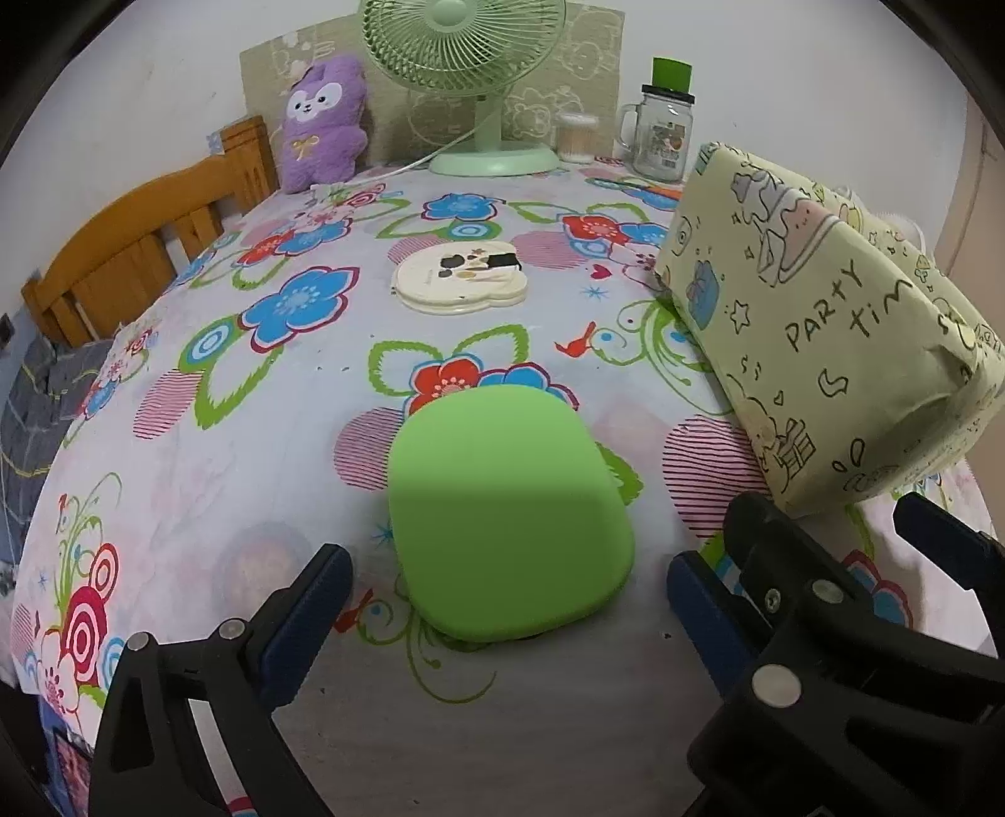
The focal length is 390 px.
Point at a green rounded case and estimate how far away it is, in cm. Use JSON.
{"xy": [509, 509], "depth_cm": 11.9}
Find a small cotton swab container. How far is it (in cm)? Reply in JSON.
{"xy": [574, 134], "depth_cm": 40.9}
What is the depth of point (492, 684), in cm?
9.2
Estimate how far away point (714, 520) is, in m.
0.122
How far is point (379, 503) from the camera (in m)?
0.127
